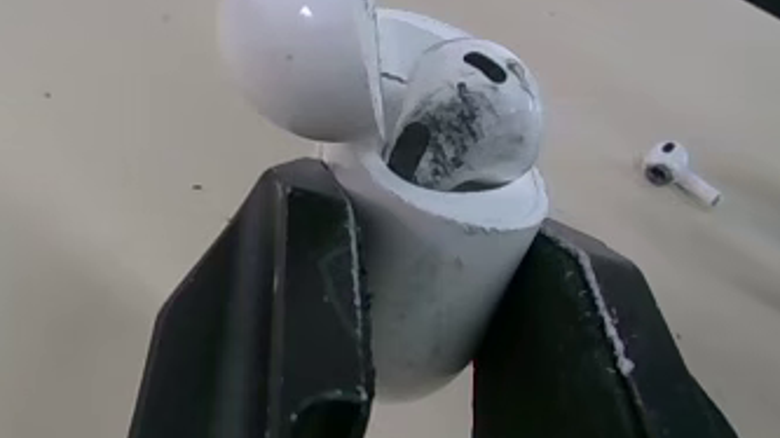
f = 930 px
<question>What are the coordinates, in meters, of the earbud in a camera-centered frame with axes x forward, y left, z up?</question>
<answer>[0.076, -0.011, 0.005]</answer>
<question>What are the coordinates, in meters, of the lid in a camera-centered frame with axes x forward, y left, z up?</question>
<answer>[0.071, 0.003, 0.012]</answer>
